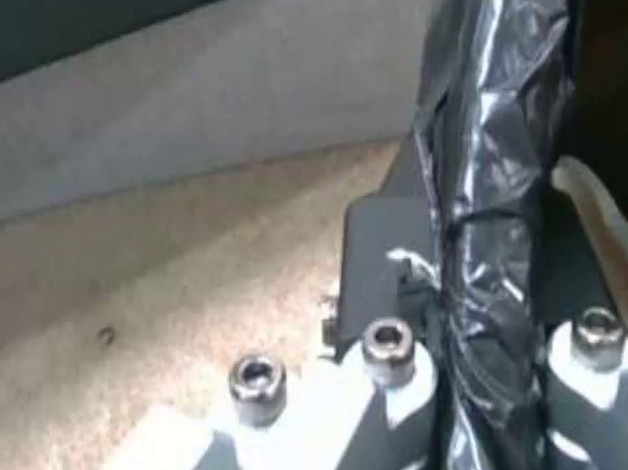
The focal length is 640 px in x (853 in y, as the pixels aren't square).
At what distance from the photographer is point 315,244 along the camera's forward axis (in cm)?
56.3

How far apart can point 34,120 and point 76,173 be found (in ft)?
0.19

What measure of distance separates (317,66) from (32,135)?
243 mm

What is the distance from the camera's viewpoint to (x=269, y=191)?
23.75 inches

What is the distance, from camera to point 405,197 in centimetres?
11.6

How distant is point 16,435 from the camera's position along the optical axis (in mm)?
486

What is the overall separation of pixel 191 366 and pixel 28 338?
0.470 feet

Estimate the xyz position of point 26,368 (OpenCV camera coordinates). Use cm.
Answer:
(-22.3, 7.8, 52.2)

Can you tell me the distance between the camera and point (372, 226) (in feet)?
0.37

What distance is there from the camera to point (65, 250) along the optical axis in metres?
0.59

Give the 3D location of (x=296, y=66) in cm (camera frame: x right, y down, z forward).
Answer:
(-1.4, -11.2, 56.1)

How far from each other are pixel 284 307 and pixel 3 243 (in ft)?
0.88

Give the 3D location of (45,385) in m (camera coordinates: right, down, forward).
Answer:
(-0.204, 0.086, 0.509)

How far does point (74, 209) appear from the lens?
0.62m

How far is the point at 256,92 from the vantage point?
56.8 centimetres

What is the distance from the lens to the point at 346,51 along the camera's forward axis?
0.56 meters

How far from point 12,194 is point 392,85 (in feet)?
1.14
